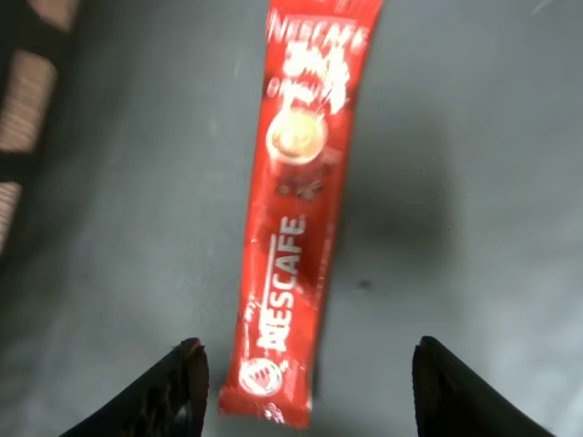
Does the spot at (176, 172) sit beyond the 0.07 m mark from the camera? Write 1 for yes and 0 for no.
1
How far into the scene is the spot at (480, 203), counting from the camera? Report lengths in meters.
0.140 m
I'd like to know the distance between the spot at (146, 33) and the spot at (480, 203). Report lengths in meters.
0.129 m
Guess how far the spot at (225, 249) is from the lens. Report lengths in meters.
0.146 m
What's the z-distance of the spot at (406, 305) from the camera? Report lengths in meters.
0.149 m
i need the depth for the spot at (440, 296)
Report lengths in meters.
0.148 m
I want to know how far the spot at (146, 33) is from the camera. Report lengths in meters.
0.132 m
